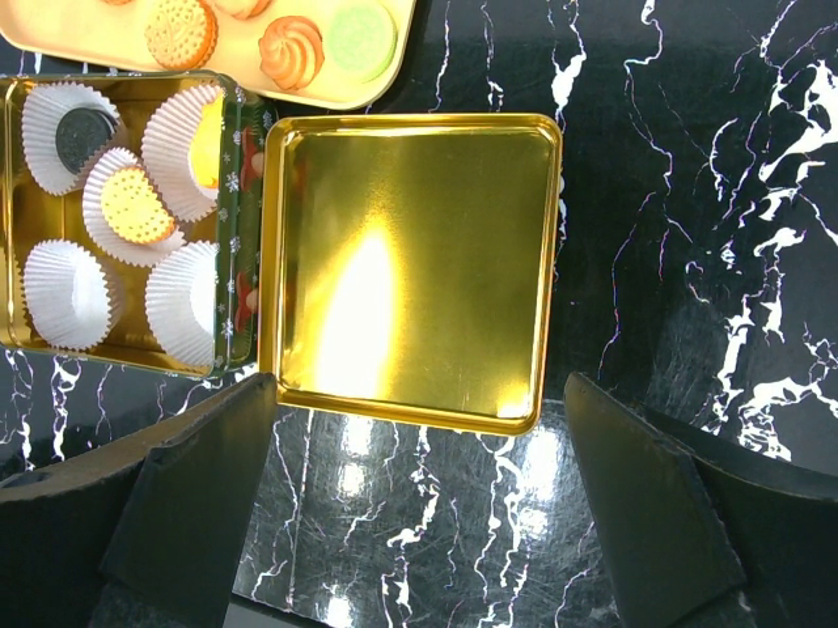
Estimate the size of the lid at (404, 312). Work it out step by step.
Real size ≈ 17.8 cm
Opposite edges: (399, 420), (415, 116)
Size in pixels = √((415 − 399)² + (420 − 116)²) = 304 px
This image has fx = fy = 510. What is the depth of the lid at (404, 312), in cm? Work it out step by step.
Distance = focal length × real size ÷ size in pixels = 510 × 17.8 ÷ 304 = 29.9 cm
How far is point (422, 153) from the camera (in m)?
0.296
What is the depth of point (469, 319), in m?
0.298
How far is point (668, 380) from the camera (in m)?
0.274
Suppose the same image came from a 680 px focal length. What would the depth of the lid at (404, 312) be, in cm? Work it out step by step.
Distance = focal length × real size ÷ size in pixels = 680 × 17.8 ÷ 304 = 39.8 cm
